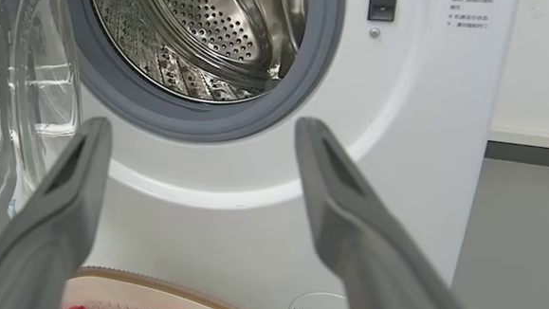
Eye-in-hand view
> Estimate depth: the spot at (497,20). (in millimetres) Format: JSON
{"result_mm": 385}
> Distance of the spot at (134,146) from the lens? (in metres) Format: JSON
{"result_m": 0.573}
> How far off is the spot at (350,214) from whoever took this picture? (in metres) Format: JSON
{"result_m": 0.087}
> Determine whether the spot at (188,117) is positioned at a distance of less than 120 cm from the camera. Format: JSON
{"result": true}
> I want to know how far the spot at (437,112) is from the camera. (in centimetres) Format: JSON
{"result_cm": 43.8}
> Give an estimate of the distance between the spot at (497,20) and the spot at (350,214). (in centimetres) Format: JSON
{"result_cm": 35.6}
